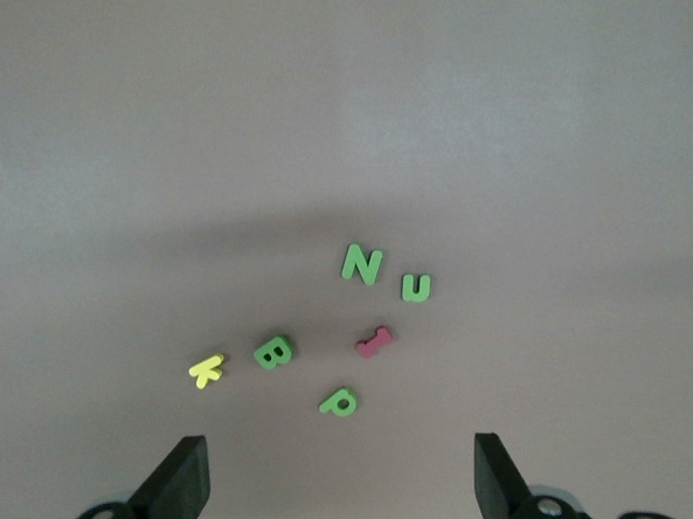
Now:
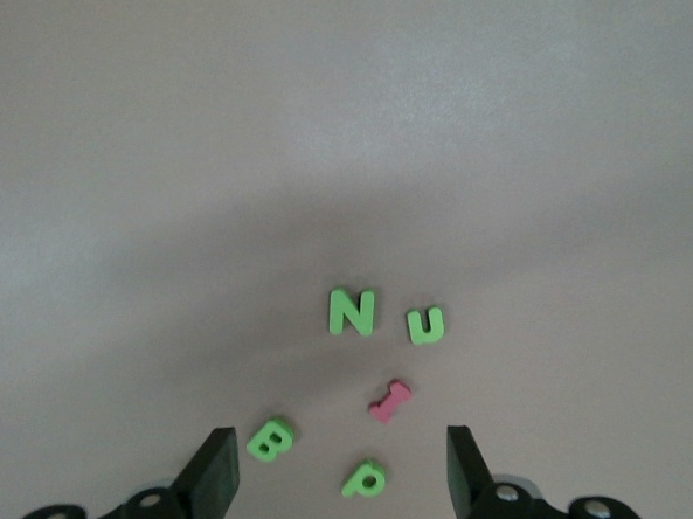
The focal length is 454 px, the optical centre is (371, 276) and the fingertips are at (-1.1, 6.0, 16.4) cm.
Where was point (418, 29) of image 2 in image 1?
[460, 64]
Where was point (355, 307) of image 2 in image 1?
[365, 261]
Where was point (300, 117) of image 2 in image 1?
[359, 108]
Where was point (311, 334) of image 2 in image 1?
[325, 275]
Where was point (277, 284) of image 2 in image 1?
[309, 230]
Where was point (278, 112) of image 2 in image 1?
[343, 101]
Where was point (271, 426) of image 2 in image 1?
[277, 340]
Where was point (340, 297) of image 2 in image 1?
[356, 250]
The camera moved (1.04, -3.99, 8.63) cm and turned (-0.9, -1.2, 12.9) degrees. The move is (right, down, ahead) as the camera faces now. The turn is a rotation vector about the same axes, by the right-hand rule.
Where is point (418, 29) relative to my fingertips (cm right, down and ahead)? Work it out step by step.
Same point in image 1: (460, 64)
Lens distortion: small, but the point shifts too little to triangulate reliably
Depth ≈ 27.1 cm
Right of the camera ≈ 2.8 cm
Down from the camera ≈ -14.9 cm
From the fingertips = (right, down, depth) - fingertips = (2.8, -14.9, 27.1) - (-1.1, 6.0, 16.4) = (3.9, -20.9, 10.7) cm
Would the fingertips close on that exact spot? no
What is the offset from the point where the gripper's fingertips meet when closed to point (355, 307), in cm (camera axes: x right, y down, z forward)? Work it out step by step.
Same point in image 1: (365, 261)
Lens distortion: small
With the camera's turn undone = (365, 261) rotated by (0.9, 1.2, -12.9) degrees = (370, 255)
Parallax in y = 255 - 307 = -52 px
Pixels from centre = 255 - 276 = -21 px
Depth = (focal length × move down - pixels from centre × move ahead) / parallax = (454 × (-3.99) - (-21) × 8.63) / (-52) = (-1811.46 - (-181.23)) / (-52) = -1630.23 / (-52) = 31.4 cm
Right of the camera = (x - centre x) × depth / focal length = (355 - 371) × 31.4 / 454 = -1.1 cm
Down from the camera = (y - centre y) × depth / focal length = (307 - 276) × 31.4 / 454 = 2.1 cm
From the fingertips = (right, down, depth) - fingertips = (-1.1, 2.1, 31.4) - (-1.1, 6.0, 16.4) = (0.0, -3.9, 15.0) cm
Would the fingertips close on that exact spot? no
